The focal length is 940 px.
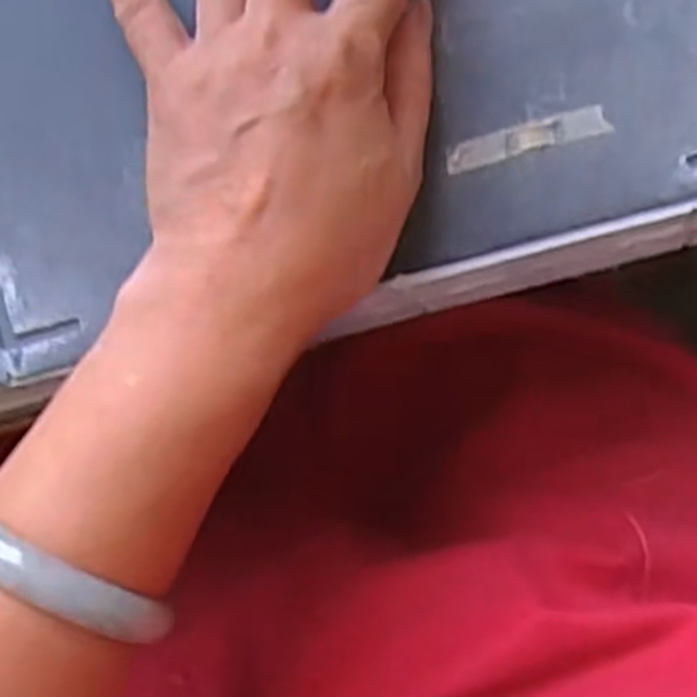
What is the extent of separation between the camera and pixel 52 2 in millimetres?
311

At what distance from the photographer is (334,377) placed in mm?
459

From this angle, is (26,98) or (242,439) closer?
(242,439)

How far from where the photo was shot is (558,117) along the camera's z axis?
311mm

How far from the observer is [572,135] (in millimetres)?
310

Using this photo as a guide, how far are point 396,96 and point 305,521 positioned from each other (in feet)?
0.69

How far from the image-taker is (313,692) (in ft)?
1.13

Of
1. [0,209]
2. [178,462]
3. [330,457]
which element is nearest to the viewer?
[178,462]

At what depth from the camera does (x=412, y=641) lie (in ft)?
1.13

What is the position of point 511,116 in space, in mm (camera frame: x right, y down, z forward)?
(56, -79, 311)

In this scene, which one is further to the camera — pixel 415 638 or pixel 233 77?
pixel 415 638

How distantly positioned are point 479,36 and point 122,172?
12.9 centimetres

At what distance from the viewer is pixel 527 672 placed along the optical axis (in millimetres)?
321

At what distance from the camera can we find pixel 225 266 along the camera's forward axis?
10.49 inches

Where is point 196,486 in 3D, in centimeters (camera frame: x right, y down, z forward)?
(-4.2, 3.8, 26.5)

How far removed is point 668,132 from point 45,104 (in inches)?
8.25

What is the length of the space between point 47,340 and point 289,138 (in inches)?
4.28

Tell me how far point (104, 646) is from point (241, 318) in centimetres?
9.4

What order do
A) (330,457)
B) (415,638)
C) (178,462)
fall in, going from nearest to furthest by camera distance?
(178,462), (415,638), (330,457)

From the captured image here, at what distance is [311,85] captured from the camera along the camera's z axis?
26.1 cm

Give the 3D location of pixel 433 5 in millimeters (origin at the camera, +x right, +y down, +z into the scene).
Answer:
(29, -116, 308)

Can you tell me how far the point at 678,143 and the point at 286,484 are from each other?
234 millimetres
